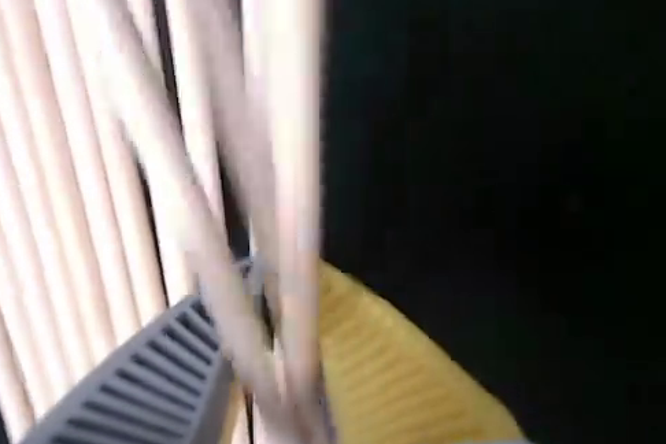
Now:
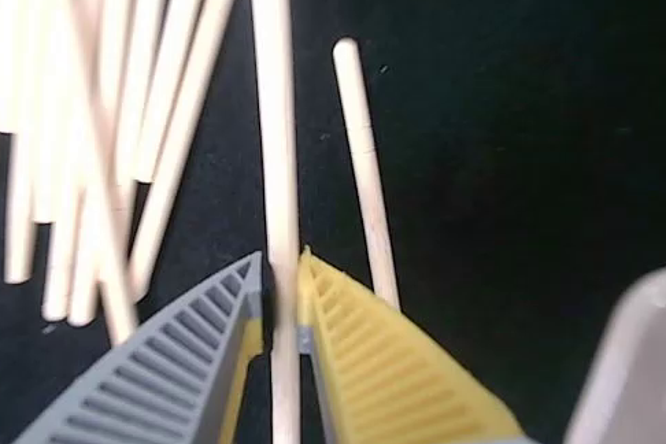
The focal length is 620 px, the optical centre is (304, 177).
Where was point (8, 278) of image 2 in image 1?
out of view
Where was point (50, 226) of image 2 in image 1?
out of view
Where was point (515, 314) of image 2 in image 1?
out of view
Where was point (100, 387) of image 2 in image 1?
on the gripper
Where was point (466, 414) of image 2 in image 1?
on the gripper
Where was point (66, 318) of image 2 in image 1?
out of view
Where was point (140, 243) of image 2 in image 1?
out of view
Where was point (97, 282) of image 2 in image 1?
out of view
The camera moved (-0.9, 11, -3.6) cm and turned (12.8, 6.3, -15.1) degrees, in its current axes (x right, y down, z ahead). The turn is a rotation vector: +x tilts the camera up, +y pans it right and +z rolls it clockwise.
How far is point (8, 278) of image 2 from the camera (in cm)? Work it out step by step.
In image 1: out of view, so can't triangulate
Depth by eye ≈ 16.0 cm
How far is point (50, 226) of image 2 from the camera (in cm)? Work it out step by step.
In image 1: out of view, so can't triangulate
Depth by eye ≈ 15.7 cm
